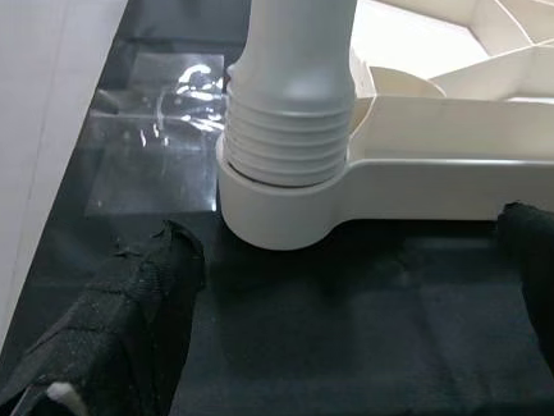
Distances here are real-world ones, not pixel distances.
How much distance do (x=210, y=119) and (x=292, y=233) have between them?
0.351 ft

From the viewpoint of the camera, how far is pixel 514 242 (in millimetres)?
95

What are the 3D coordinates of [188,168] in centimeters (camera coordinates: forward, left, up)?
(25.5, 4.2, 1.9)

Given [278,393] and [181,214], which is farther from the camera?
[181,214]

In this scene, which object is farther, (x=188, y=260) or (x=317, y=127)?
(x=317, y=127)

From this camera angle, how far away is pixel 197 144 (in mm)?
269

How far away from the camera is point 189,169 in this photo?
254 mm

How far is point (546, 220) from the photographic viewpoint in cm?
8.5

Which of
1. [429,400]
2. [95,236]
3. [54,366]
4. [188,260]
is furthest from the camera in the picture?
[95,236]

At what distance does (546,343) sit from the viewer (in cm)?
8.4

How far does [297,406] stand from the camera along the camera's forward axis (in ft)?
0.572

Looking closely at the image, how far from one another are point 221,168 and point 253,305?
0.176 feet

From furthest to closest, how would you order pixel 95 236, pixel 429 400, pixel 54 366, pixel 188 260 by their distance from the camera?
pixel 95 236 > pixel 429 400 > pixel 188 260 > pixel 54 366

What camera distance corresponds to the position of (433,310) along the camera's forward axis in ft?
0.641

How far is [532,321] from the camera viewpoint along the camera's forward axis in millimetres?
90

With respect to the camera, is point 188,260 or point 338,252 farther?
point 338,252

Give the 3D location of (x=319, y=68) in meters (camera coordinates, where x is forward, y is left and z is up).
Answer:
(0.172, -0.014, 0.047)

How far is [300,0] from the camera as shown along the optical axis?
158 millimetres

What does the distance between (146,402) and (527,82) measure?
0.289 m

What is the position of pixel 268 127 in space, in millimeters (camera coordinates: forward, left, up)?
(181, 3, 28)

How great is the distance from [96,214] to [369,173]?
4.64 inches

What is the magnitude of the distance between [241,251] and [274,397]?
0.062 meters

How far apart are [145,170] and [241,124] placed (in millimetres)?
84
